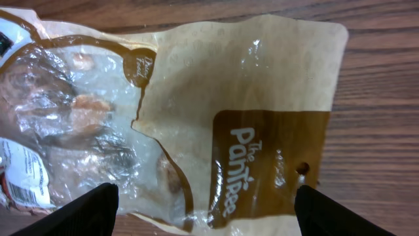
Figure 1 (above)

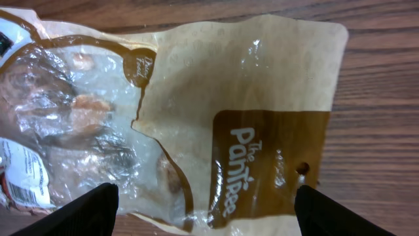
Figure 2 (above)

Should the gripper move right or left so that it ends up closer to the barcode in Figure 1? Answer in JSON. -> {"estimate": "left"}
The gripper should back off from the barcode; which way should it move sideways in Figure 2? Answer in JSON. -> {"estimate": "right"}
